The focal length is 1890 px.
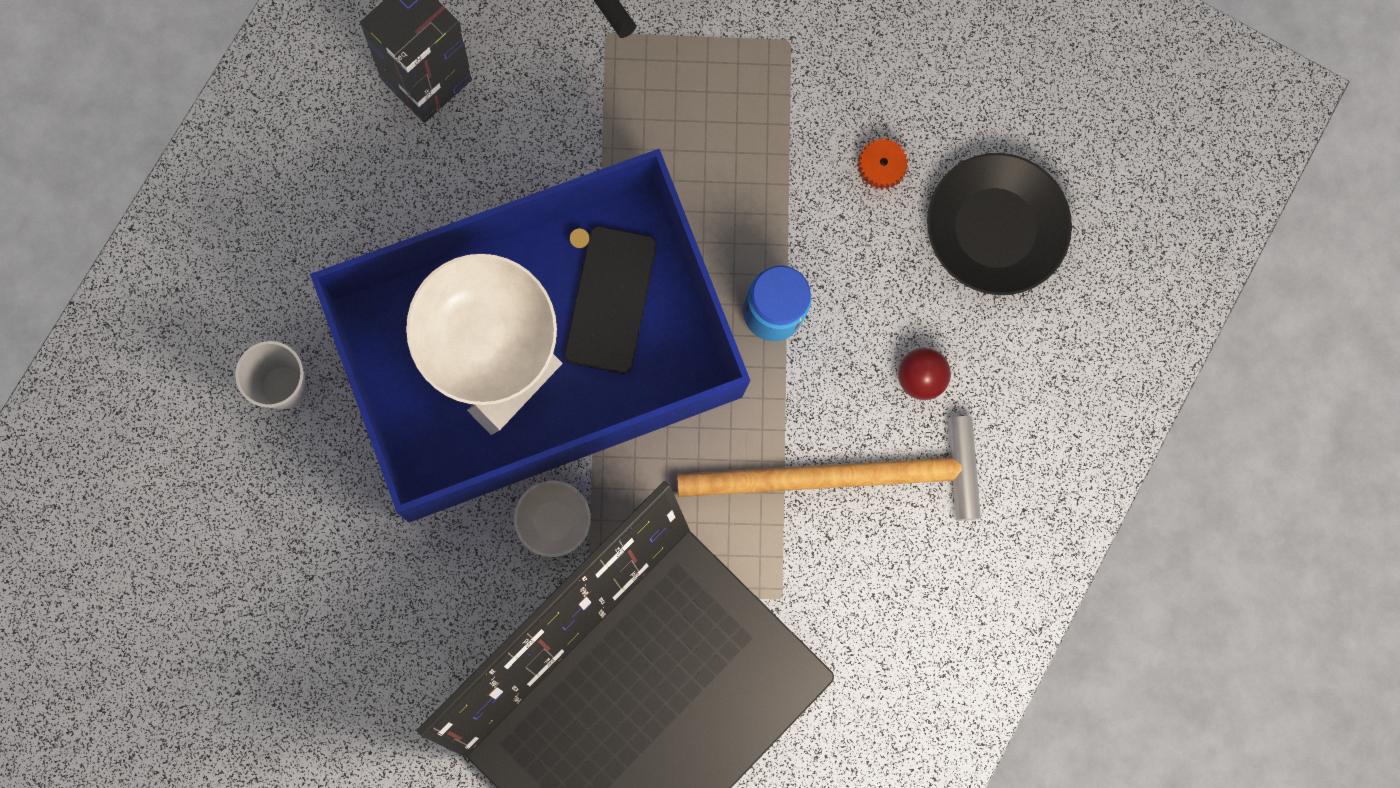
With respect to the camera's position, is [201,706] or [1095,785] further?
[1095,785]

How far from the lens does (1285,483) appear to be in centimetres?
295.8

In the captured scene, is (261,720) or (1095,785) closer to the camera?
(261,720)

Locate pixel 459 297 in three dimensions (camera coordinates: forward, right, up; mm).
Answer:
(1941, -247, 99)

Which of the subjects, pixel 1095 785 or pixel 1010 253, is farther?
pixel 1095 785

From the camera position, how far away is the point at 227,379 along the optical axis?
6.622ft

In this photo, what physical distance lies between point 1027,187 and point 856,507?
1.322 ft

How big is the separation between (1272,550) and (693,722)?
1.322 m

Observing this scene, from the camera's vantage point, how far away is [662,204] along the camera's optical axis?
80.70 inches

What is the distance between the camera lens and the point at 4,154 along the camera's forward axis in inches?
115.48

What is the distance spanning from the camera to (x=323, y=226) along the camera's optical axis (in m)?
2.048

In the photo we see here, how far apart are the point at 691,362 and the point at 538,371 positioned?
197 millimetres

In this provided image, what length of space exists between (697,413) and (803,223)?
24.4cm

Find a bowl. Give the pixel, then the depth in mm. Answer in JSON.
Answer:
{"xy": [481, 329], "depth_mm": 1948}

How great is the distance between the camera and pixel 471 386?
1.930 m

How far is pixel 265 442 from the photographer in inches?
79.15

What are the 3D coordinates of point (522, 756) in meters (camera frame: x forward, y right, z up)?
(1.961, -0.184, -0.376)

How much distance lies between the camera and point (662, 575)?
6.553 feet
